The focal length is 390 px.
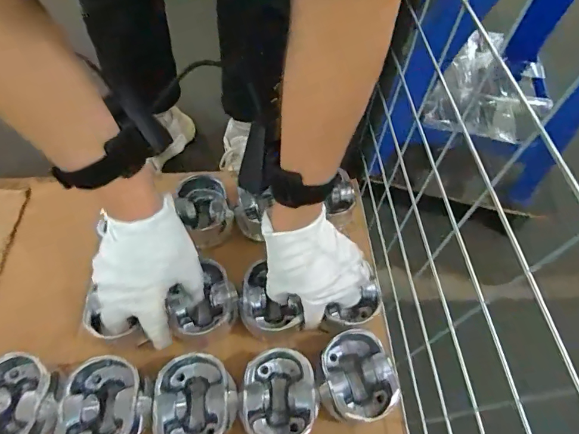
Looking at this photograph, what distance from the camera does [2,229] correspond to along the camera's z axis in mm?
668

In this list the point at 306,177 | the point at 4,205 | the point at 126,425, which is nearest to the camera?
the point at 306,177

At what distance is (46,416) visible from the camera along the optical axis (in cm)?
40.4

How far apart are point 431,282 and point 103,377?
0.526 metres

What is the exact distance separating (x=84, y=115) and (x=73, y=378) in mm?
267

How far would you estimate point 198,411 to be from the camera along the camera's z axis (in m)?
0.421

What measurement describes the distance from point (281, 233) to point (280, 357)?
14.3 cm

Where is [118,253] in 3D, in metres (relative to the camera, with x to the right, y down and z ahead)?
(-0.159, 0.032, 0.369)

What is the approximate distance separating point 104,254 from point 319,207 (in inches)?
8.39

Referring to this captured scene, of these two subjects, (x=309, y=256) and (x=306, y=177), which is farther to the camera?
(x=309, y=256)

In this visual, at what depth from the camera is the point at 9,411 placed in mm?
414

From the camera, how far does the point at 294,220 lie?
388 mm

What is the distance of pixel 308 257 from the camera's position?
0.394m

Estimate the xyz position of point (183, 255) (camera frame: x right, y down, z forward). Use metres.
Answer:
(-0.102, 0.036, 0.385)

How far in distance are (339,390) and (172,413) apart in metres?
0.164

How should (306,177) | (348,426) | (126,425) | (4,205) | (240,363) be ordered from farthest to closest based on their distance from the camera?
1. (4,205)
2. (240,363)
3. (348,426)
4. (126,425)
5. (306,177)

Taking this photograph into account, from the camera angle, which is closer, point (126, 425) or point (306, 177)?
point (306, 177)

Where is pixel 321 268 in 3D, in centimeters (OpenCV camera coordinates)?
(3.3, 5.1, 40.0)

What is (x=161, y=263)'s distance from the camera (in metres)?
0.373

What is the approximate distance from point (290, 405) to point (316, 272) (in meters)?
0.143

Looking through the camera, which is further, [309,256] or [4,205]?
[4,205]

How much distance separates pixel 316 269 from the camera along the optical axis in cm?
39.8

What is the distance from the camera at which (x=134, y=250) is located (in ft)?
1.202
